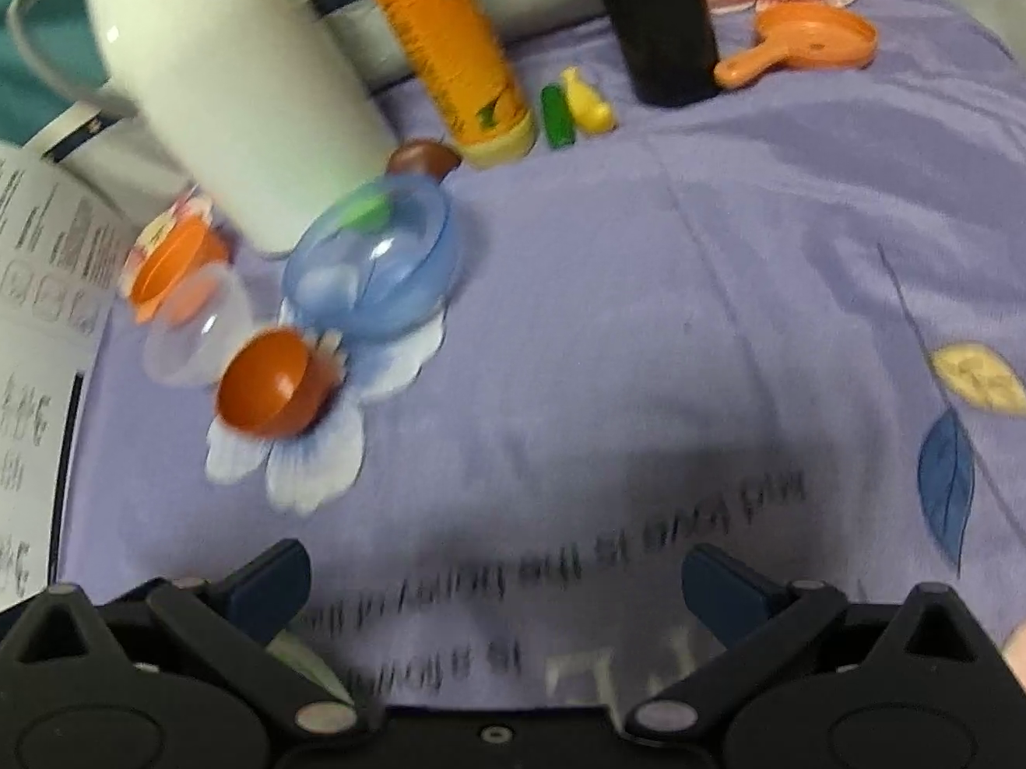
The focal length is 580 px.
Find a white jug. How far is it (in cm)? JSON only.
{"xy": [240, 105], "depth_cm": 30.2}
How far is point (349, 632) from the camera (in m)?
0.236
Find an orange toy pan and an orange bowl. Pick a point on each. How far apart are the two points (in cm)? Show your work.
Orange toy pan: at (800, 50), depth ≈ 28.9 cm
Orange bowl: at (271, 383), depth ≈ 31.3 cm
Offset across the image ≈ 39.7 cm
Depth offset = 31.3 − 28.9 = 2.4 cm
Distance = √(offset across the image² + depth offset²) = √(39.7² + 2.4²) = 39.8 cm
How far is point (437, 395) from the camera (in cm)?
28.4
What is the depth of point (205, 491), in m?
0.318
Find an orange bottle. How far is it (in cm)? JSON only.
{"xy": [450, 27], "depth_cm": 27.2}
